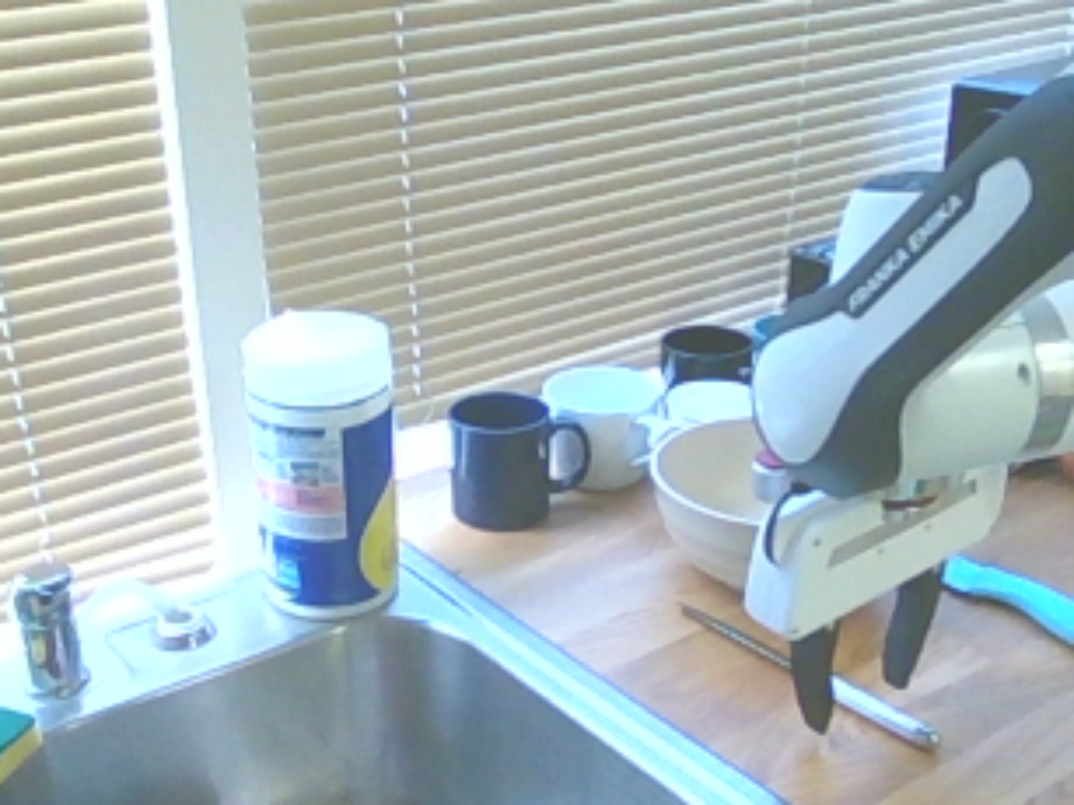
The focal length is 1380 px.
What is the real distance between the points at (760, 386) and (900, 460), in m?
0.074
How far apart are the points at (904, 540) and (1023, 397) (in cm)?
19.3
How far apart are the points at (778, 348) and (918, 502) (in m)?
0.193
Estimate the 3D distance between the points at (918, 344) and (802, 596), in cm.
23.6
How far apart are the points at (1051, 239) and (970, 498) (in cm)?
36.8
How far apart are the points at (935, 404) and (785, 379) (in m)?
0.068
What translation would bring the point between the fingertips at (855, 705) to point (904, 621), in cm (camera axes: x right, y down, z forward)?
3.1, -5.4, -0.2
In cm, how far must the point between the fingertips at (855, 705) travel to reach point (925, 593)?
8.6
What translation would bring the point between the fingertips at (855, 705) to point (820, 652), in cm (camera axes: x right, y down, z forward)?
-4.5, -4.5, -6.6
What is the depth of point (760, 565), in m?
0.790
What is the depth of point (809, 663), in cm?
83.7
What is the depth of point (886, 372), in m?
0.607
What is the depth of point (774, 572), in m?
0.782
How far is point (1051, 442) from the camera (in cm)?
66.9
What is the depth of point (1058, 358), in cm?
65.2
